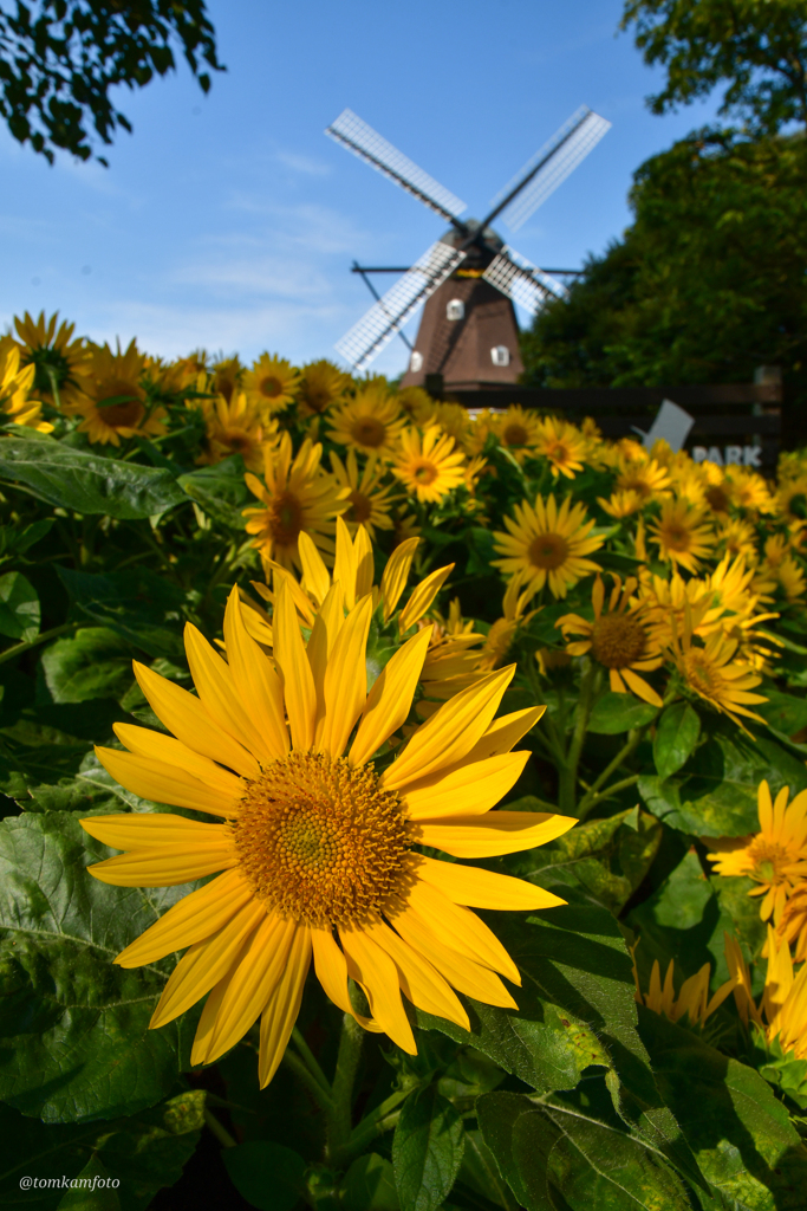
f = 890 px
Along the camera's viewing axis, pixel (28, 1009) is 32.2 cm out.
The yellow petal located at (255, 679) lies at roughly 28.5 cm from the camera.
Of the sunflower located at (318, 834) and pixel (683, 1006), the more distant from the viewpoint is pixel (683, 1006).
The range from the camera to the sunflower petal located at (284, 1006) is 27.5 cm.
